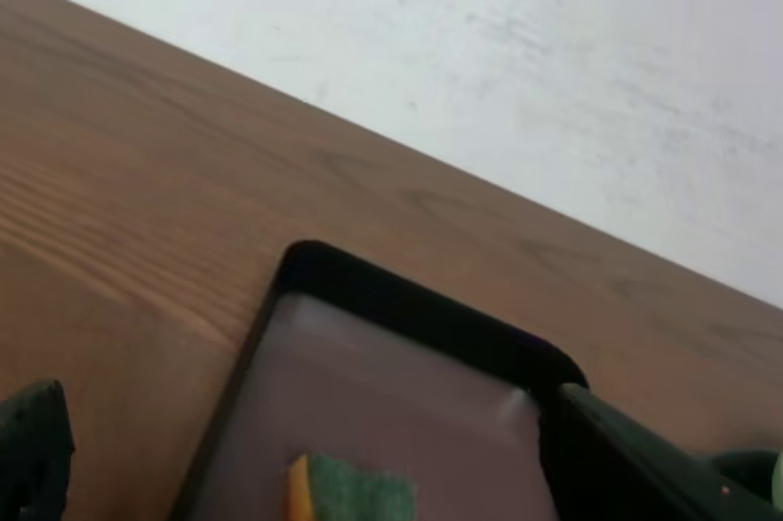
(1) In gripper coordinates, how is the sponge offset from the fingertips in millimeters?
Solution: Right by 16 millimetres, then down by 145 millimetres, then forward by 96 millimetres.
